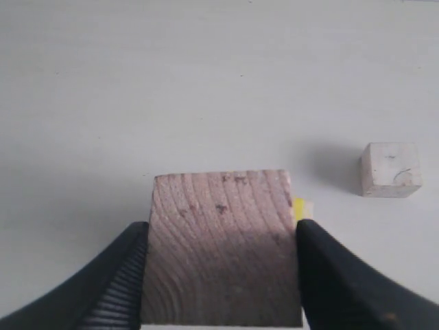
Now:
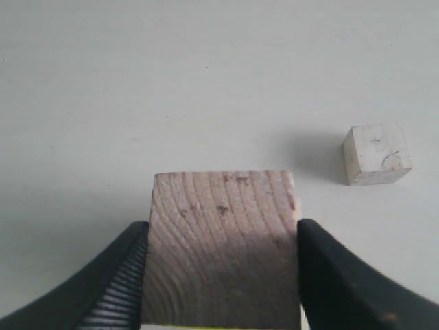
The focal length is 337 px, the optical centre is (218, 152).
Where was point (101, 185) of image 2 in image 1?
[137, 176]
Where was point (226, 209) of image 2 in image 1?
moved
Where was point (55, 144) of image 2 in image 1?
[100, 136]
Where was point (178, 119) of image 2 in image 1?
[209, 123]
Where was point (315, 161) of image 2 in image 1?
[333, 171]
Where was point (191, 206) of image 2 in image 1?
moved
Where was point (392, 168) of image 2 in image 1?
[403, 184]
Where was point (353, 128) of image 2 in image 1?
[371, 143]
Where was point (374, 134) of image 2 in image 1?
[389, 151]
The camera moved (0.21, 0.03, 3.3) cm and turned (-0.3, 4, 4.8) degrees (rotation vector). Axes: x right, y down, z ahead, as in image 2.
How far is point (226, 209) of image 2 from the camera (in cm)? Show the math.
Same point in image 1: it moved, so can't triangulate
Estimated depth ≈ 10.7 cm
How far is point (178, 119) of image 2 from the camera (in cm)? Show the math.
Same point in image 1: (209, 123)
Lens distortion: small
Corrected for the turn = (209, 123) rotated by (0.3, -4, -4.8) degrees = (183, 123)
Disparity in x = 183 − 178 = 5 px, too small to triangulate
Estimated depth ≈ 34.9 cm
